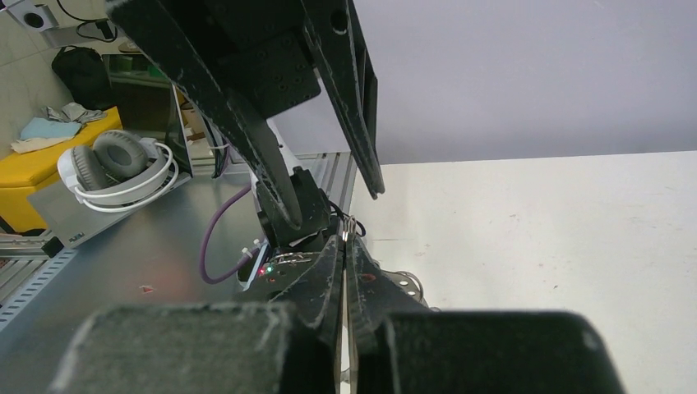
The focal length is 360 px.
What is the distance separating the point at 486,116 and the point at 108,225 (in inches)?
28.62

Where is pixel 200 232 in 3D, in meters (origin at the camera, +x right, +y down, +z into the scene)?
(-0.253, 0.055, 0.601)

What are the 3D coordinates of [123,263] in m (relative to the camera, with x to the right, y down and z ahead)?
(-0.362, 0.101, 0.565)

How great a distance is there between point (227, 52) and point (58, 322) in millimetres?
522

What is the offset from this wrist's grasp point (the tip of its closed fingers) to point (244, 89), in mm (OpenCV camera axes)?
(-55, -77, 41)

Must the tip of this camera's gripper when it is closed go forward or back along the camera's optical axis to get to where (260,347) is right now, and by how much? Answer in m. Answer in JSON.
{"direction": "back", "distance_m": 0.119}

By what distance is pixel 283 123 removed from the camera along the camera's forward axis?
0.741 m

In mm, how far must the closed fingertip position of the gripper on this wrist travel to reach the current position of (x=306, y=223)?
279

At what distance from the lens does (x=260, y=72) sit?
18.5cm

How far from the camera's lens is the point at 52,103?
237.8 cm

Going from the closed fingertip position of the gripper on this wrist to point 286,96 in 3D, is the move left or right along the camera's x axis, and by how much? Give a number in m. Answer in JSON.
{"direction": "left", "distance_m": 0.035}

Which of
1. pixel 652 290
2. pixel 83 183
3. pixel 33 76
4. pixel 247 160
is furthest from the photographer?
pixel 33 76

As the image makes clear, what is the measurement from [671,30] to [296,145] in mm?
675

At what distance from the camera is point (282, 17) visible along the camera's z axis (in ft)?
0.545

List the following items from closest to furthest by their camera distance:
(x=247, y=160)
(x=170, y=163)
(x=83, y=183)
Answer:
(x=247, y=160) < (x=83, y=183) < (x=170, y=163)

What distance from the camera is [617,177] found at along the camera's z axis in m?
0.573

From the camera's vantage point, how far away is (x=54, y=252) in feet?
1.983

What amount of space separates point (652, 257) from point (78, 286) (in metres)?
0.802

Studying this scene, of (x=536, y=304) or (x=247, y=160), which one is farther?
(x=536, y=304)

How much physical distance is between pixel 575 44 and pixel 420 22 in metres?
0.262

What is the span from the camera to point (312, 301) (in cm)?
7.8

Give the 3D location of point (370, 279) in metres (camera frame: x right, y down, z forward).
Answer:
(0.006, 0.021, 0.094)

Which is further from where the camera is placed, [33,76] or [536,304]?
[33,76]

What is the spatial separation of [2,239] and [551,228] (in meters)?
0.915

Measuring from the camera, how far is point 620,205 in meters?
0.520

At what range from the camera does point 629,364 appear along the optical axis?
343 mm

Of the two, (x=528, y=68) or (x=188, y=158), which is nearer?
(x=528, y=68)
